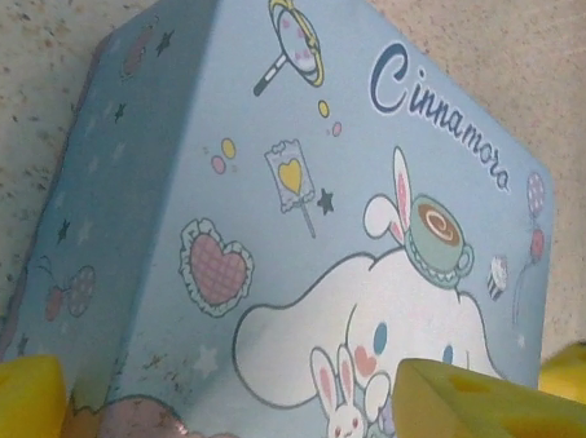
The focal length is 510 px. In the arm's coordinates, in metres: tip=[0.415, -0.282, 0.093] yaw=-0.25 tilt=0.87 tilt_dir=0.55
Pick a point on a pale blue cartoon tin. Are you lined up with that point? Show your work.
Pale blue cartoon tin: at (286, 215)
Spot straight below the gripper: (214, 378)
Offset right in the picture ~ 0.019 m
Offset up in the picture ~ 0.032 m
Picture right, in the arm's axes = (cos(yaw), sin(yaw)) = (cos(-0.25), sin(-0.25)) = (0.969, -0.247)
Picture up, in the arm's axes = (-sin(yaw), cos(yaw)) = (0.247, 0.969)
Move = offset right * picture right + offset up * picture up = 0.019 * (0.969, -0.247) + 0.032 * (0.247, 0.969) = (0.026, 0.026) m
Target = tip + move = (0.415, -0.282) + (0.026, 0.026) = (0.441, -0.256) m
Distance to move = sqrt(0.026**2 + 0.026**2) = 0.037 m
Lined up (within 0.02 m)? 0.037 >= 0.02, so no
